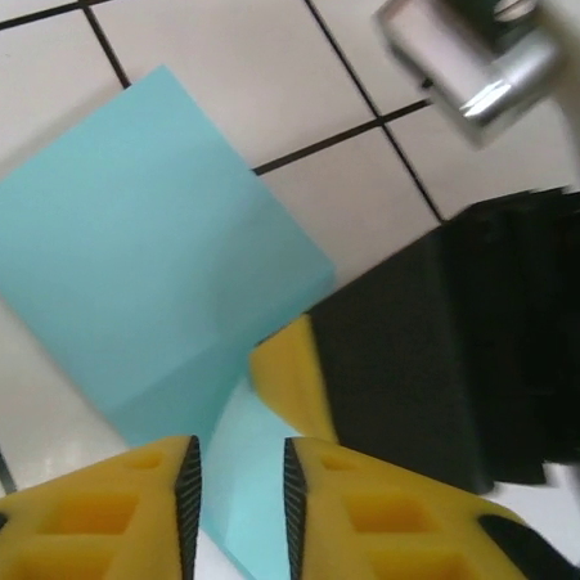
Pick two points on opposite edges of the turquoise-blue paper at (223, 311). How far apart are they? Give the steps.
True size ≈ 10.5 cm
Edges: (103, 413), (309, 238)
Size in the image = √((309 - 103)² + (413 - 238)²) = 270 px
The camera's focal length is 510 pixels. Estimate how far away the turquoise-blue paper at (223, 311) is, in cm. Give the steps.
Distance from the camera = focal length · true size / size in the image = 510 · 10.5 / 270 = 19.8 cm
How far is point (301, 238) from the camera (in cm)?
21.0
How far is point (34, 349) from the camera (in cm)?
17.9
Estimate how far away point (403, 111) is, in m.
0.238
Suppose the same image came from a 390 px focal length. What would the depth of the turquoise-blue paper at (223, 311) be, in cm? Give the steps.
Distance from the camera = focal length · true size / size in the image = 390 · 10.5 / 270 = 15.2 cm
